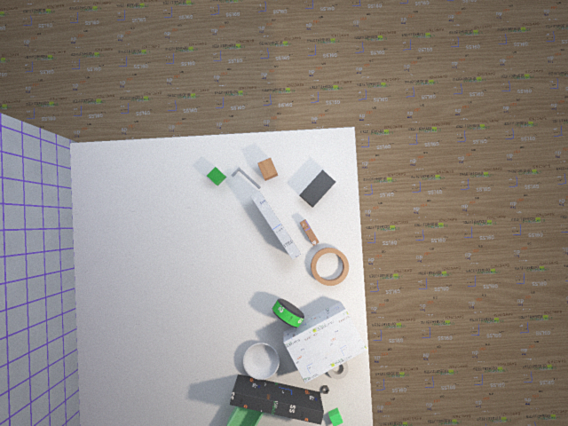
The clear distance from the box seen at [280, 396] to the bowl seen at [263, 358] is 1.0cm.
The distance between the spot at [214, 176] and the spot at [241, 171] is 7.8cm.
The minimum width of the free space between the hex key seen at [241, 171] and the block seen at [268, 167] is 2.0cm.
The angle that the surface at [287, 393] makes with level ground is 90°.
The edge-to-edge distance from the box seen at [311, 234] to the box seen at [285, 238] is 3.9cm.
